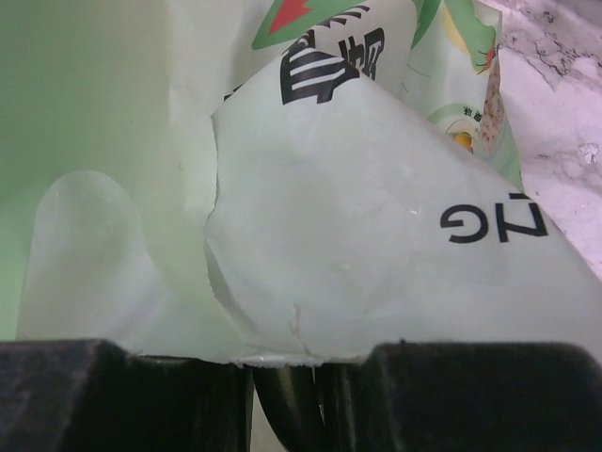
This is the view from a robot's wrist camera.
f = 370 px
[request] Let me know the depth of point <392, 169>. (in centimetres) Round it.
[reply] 7 cm.
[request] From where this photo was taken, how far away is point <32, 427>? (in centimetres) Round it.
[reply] 3 cm.
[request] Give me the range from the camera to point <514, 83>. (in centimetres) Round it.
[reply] 23 cm.
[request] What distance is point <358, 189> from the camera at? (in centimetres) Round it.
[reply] 7 cm.
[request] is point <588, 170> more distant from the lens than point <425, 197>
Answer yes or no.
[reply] Yes.
